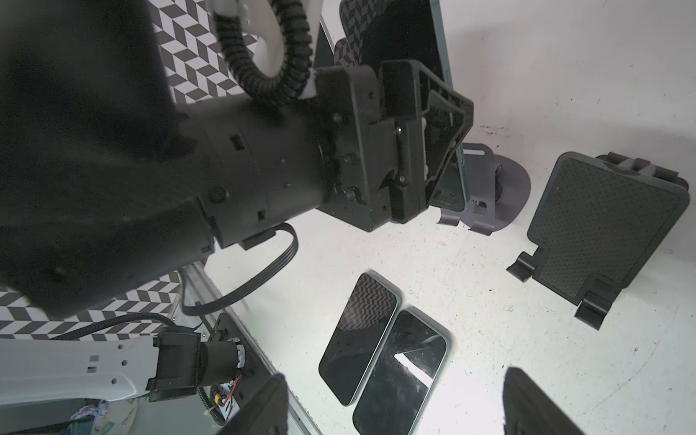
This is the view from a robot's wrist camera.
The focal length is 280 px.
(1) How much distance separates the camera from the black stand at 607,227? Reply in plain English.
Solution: In camera coordinates, the black stand at 607,227 has a depth of 6.1 inches.
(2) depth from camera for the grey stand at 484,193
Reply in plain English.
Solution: The depth at the grey stand at 484,193 is 9.5 inches.
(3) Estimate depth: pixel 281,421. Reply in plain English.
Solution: The camera is separated from pixel 281,421 by 3.3 inches.
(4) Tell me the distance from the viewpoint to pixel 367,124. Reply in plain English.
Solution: The depth at pixel 367,124 is 4.5 inches.
